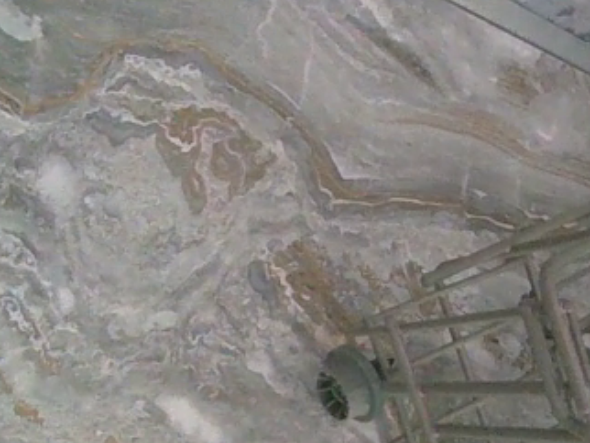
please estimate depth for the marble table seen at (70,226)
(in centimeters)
30.4 centimeters

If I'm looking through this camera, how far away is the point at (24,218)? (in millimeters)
296 millimeters

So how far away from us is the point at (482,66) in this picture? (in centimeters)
42.7 centimeters

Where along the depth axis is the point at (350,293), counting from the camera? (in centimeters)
35.4 centimeters

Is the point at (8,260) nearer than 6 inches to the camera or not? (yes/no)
no

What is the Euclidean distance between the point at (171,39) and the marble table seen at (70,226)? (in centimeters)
9.8 centimeters

